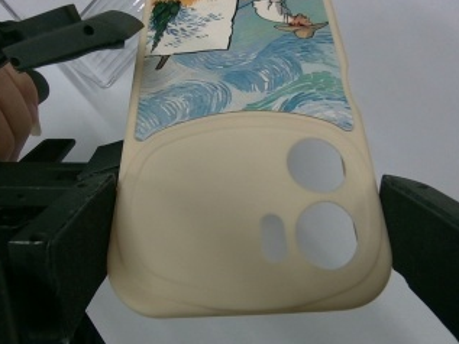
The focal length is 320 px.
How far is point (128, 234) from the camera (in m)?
0.082
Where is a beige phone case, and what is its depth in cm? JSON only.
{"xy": [238, 99], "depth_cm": 9.1}
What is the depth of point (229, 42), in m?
0.101
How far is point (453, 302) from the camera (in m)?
0.067
